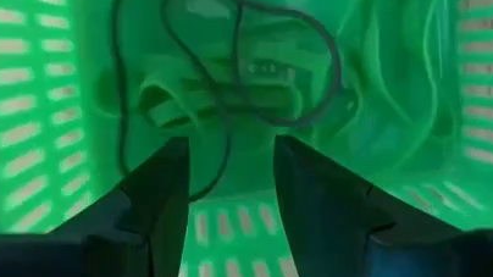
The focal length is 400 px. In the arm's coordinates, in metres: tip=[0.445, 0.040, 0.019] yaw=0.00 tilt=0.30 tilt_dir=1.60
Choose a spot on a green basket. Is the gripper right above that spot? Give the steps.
Green basket: at (464, 137)
Going straight down, the gripper lands at: (231, 140)
Gap right in the picture ≈ 0.079 m
Gap up in the picture ≈ 0.001 m
Picture right, in the arm's axes = (cos(yaw), sin(yaw)) = (cos(0.00), sin(0.00)) = (1.000, 0.000)
Picture up, in the arm's axes = (-sin(yaw), cos(yaw)) = (0.000, 1.000)
Move = gap right × picture right + gap up × picture up = 0.079 × (1.000, 0.000) + 0.001 × (0.000, 1.000) = (0.079, 0.001) m
Goal = tip + move = (0.445, 0.040) + (0.079, 0.001) = (0.524, 0.041) m
Length of the move = √(0.079² + 0.001²) = 0.079 m
Lined up (within 0.02 m)? 0.079 ≥ 0.02, so no
